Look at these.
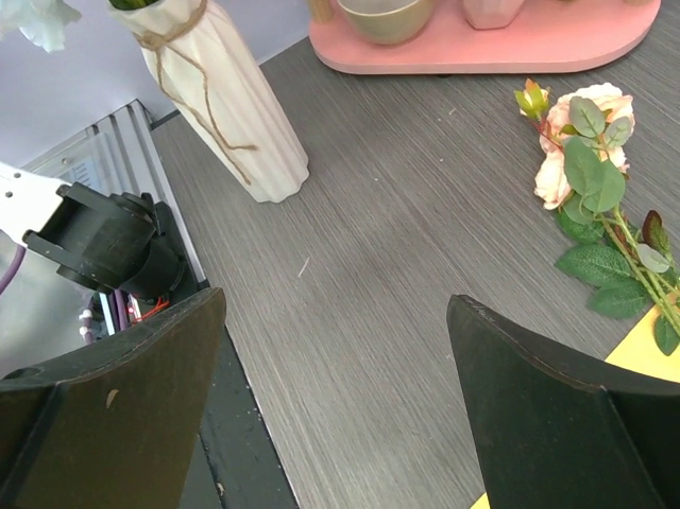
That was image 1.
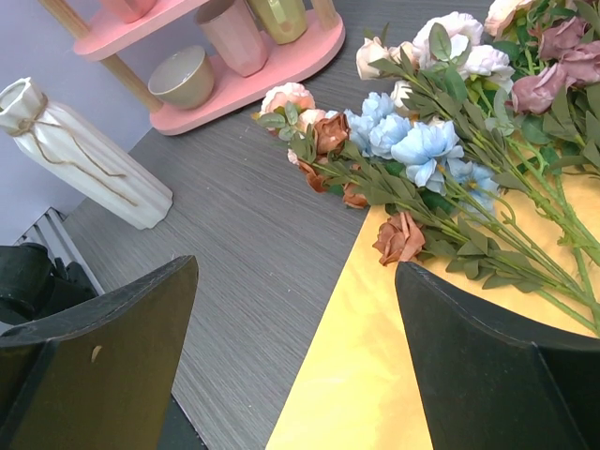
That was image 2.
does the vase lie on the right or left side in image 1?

left

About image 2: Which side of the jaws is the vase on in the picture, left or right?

left

